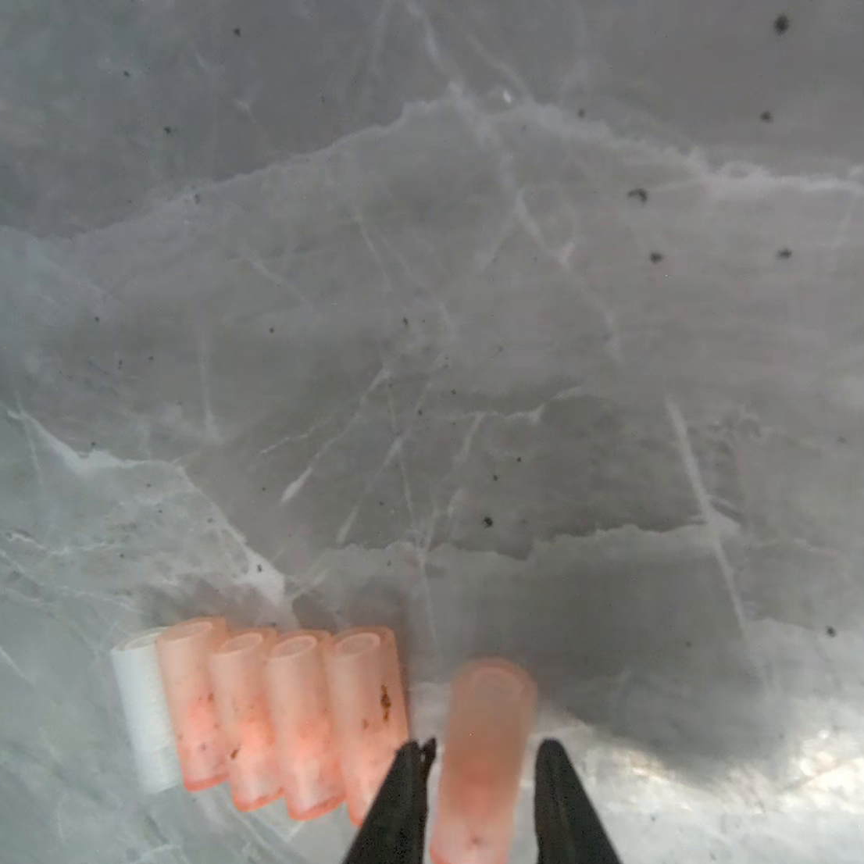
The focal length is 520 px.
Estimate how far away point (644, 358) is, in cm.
9.2
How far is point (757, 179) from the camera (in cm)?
8.2
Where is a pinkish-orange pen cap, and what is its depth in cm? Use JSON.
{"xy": [478, 805], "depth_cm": 10.5}
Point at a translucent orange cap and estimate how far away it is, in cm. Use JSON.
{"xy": [239, 662], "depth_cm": 12.0}
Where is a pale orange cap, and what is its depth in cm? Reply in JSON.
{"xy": [296, 658], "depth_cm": 11.6}
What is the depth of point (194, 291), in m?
0.122
